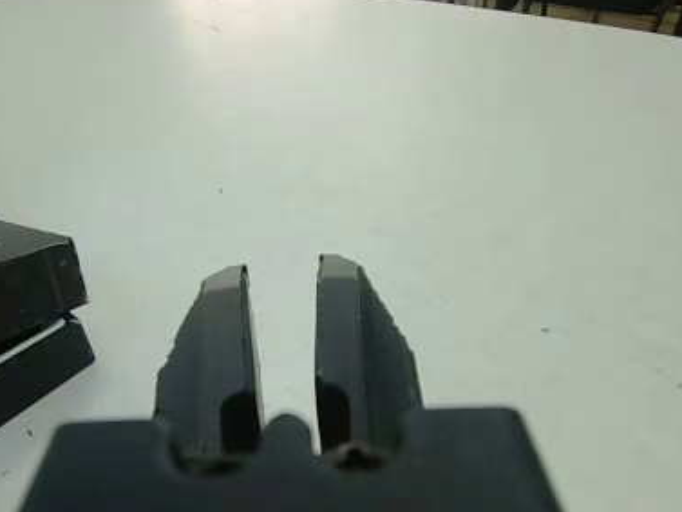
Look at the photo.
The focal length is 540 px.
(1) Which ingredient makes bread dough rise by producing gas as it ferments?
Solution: Yeast
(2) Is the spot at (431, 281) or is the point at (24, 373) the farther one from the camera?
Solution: The spot at (431, 281).
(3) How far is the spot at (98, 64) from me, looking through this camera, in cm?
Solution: 50.2 centimeters.
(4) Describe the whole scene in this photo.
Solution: A dark two-fingered gripper points out over a broad, pale, mostly bare surface. A black, angular object with a light strip along it pokes in from the left edge. Some dark shapes are just visible beyond the surface in the top right corner.
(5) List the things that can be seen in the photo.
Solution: A dark gripper with two fingers, a pale surface with small dark specks, a black angular object, and some dark shapes in the background.
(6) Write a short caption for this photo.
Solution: Open gripper over a pale surface
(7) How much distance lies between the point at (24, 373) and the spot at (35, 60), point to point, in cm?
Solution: 45.0 centimeters.
